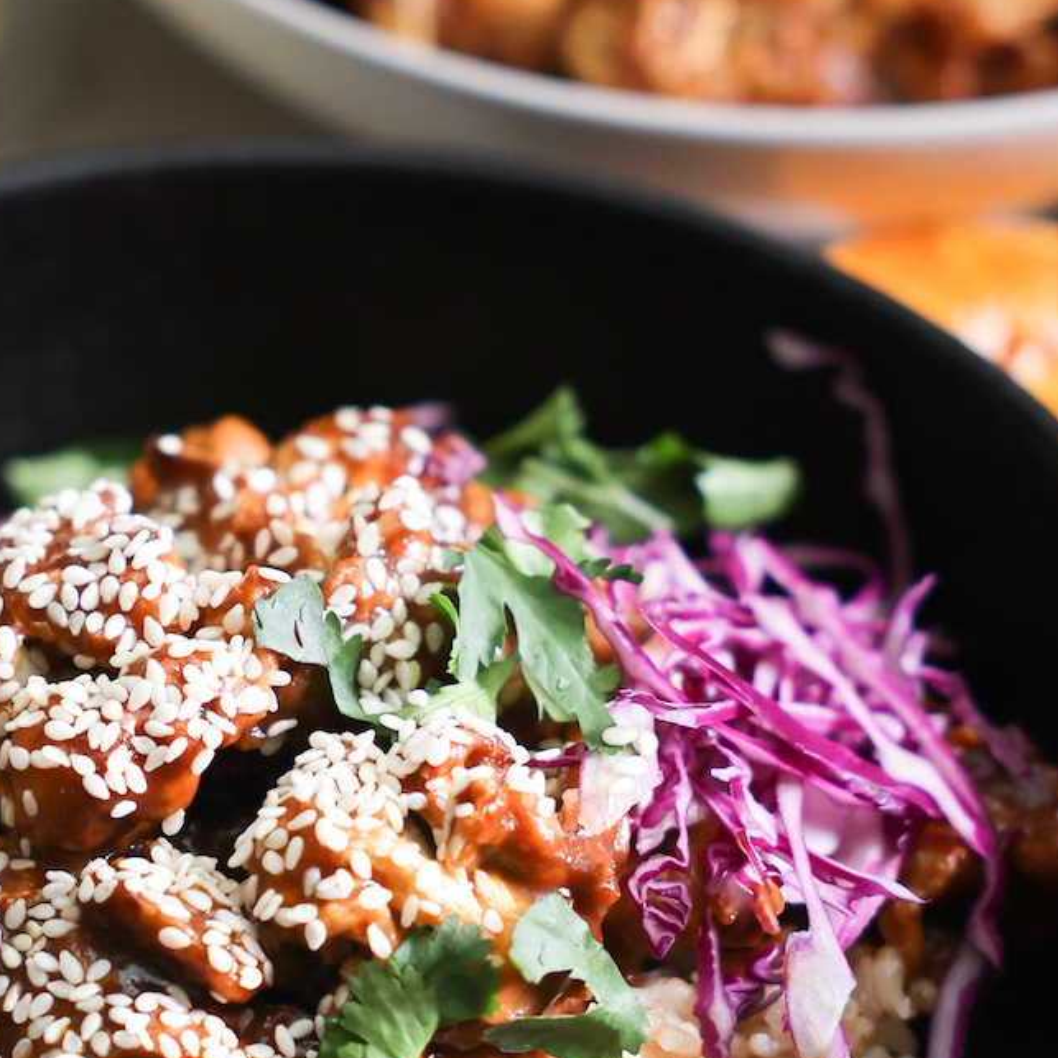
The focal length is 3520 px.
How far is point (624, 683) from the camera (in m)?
0.351
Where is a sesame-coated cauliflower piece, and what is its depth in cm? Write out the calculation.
Pixel: (106, 672)
Endpoints: (86, 489), (120, 839)
Apparent size = sqrt((120 - 86)^2 + (839 - 489)^2) = 352 px
True size ≈ 3.3 cm
Distance from the camera = focal length * true size / apparent size = 3520 * 3.3 / 352 = 33.0 cm
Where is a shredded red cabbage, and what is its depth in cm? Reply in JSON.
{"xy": [788, 784], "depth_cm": 35.3}
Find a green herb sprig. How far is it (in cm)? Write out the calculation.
Pixel: (473, 991)
Endpoints: (323, 1032), (621, 976)
Apparent size = sqrt((621 - 323)^2 + (1032 - 976)^2) = 303 px
True size ≈ 2.8 cm
Distance from the camera = focal length * true size / apparent size = 3520 * 2.8 / 303 = 32.5 cm
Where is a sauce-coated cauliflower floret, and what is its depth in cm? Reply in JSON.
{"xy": [73, 1055], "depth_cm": 31.3}
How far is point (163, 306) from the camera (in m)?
0.416
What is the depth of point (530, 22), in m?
0.479
